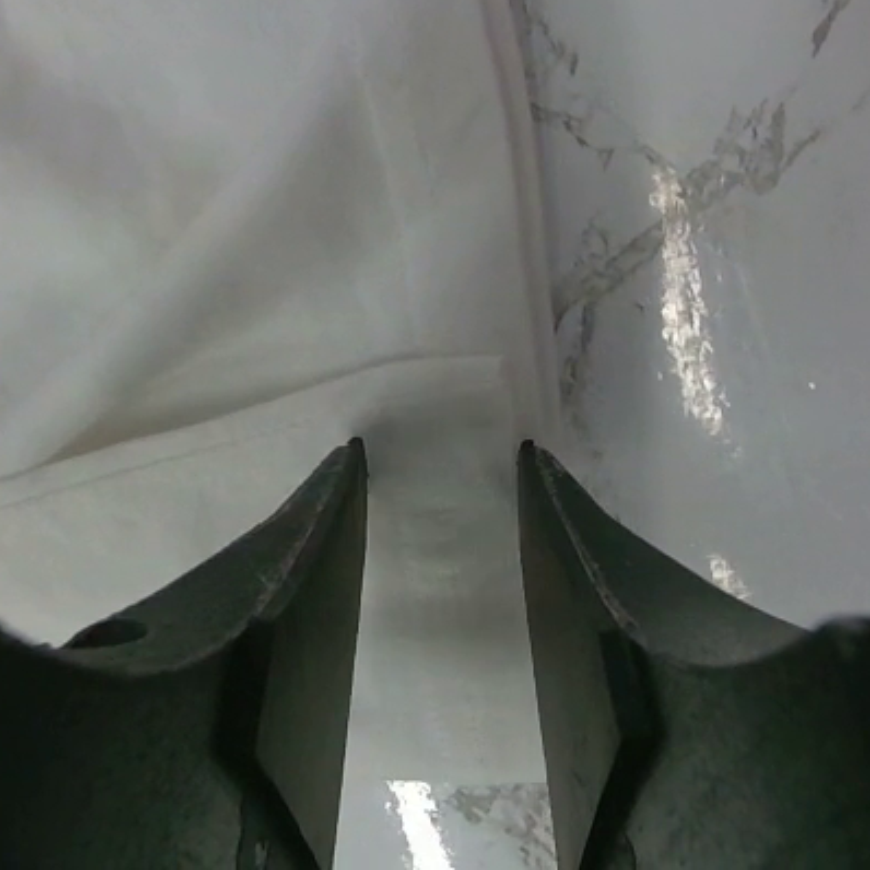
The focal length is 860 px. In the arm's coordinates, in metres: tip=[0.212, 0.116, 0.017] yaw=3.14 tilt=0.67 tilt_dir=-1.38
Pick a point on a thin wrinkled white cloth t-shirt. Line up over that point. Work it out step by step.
Thin wrinkled white cloth t-shirt: pixel (147, 193)
Where the gripper would land: (444, 460)
Gap right in the image ~ -0.052 m
Gap up in the image ~ 0.047 m
Image right, in the arm's axes = (cos(yaw), sin(yaw)) = (cos(3.14), sin(3.14)) = (-1.000, 0.002)
Image up, in the arm's axes = (-sin(yaw), cos(yaw)) = (-0.002, -1.000)
Move = gap right * image right + gap up * image up = -0.052 * (-1.000, 0.002) + 0.047 * (-0.002, -1.000) = (0.052, -0.047) m
Goal = tip + move = (0.212, 0.116) + (0.052, -0.047) = (0.264, 0.069) m
Length of the move = sqrt(0.052**2 + (-0.047)**2) = 0.070 m
Lined up before moving (within 0.02 m)? 0.070 >= 0.02, so no
